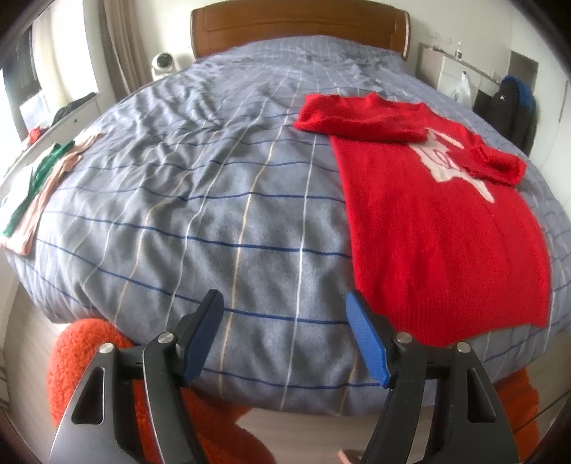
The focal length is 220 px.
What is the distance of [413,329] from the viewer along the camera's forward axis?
13.2cm

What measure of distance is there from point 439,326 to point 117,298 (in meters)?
0.26

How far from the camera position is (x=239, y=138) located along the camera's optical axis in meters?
0.27

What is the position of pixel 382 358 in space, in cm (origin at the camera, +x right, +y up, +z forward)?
(3.6, -4.4, 6.6)

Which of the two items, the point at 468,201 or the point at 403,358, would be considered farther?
the point at 468,201

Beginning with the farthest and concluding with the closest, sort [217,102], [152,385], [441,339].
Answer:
[217,102]
[441,339]
[152,385]

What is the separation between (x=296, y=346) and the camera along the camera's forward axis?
141mm

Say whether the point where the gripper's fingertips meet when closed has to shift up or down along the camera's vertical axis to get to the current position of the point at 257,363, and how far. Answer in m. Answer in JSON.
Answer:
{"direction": "down", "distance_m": 0.054}

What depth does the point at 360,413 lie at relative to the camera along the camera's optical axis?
0.429 ft

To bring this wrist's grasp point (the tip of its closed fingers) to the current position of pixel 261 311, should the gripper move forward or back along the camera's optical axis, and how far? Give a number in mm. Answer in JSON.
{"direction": "forward", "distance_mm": 21}

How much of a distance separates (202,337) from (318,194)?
0.15 m

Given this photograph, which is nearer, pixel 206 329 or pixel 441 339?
pixel 206 329

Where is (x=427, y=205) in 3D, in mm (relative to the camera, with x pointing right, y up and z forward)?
(138, 30, 178)

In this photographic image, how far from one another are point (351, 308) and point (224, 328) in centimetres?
9.2

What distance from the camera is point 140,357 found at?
0.206ft

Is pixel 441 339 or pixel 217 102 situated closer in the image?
pixel 441 339

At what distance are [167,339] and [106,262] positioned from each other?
15.6cm

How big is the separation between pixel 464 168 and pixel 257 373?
35.9cm

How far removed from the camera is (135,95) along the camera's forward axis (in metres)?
0.56

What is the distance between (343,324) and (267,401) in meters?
0.08

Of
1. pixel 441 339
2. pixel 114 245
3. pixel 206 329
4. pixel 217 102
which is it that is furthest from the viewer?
pixel 217 102

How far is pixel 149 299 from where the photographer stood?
0.15 meters

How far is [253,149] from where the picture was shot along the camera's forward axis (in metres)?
0.25

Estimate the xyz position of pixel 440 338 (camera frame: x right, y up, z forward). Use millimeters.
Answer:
(121, -79, 124)

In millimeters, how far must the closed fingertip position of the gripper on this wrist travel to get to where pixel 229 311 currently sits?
49

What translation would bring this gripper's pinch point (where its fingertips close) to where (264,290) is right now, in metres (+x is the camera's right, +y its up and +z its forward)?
(-0.013, -0.004, 0.026)

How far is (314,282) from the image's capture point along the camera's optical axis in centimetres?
15.5
